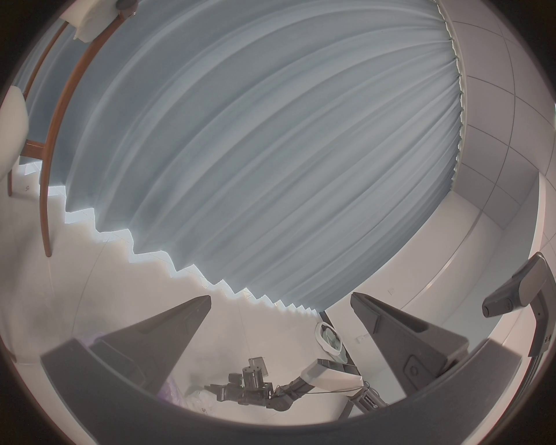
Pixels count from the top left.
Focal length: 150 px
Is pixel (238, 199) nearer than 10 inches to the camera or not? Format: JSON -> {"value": false}
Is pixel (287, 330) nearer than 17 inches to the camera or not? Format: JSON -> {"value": false}
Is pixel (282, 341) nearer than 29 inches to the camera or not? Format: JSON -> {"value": false}
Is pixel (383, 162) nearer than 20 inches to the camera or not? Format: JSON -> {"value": false}
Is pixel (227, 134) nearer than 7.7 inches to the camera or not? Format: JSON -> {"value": false}
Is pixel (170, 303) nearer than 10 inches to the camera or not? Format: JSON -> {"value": false}
